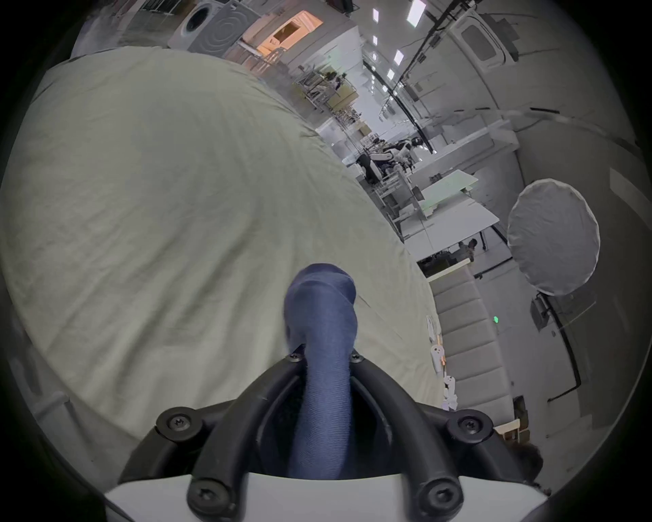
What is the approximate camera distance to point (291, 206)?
38.7 cm

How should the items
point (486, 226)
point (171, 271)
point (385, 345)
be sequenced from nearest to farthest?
point (171, 271) → point (385, 345) → point (486, 226)

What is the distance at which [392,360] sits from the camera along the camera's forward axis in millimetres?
450

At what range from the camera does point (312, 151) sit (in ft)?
2.173

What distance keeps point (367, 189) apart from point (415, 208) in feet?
4.464

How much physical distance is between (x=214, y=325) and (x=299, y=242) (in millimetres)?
219

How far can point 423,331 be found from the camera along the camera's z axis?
784mm

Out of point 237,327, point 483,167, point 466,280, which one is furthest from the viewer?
point 483,167

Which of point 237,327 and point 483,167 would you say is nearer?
point 237,327

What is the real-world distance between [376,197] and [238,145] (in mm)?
3893

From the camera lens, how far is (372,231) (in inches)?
29.87

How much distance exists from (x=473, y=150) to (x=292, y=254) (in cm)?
690.9

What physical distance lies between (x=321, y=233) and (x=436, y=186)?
464.7 cm

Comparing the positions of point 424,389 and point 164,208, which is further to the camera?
point 424,389

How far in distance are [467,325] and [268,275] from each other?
1.211 meters

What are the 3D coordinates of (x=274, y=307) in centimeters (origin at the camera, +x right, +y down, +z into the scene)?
(-7.0, 6.1, 25.0)

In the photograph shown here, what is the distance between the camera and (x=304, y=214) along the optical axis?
411 millimetres

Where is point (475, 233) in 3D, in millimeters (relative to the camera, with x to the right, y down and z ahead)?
(2241, -418, 2323)

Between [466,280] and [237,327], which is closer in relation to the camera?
[237,327]

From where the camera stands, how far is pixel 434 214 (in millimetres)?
3595

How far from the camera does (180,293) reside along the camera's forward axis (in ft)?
0.525

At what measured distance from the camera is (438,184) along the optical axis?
12.785 ft

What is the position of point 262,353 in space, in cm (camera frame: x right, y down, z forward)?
(-7.5, 10.8, 20.5)
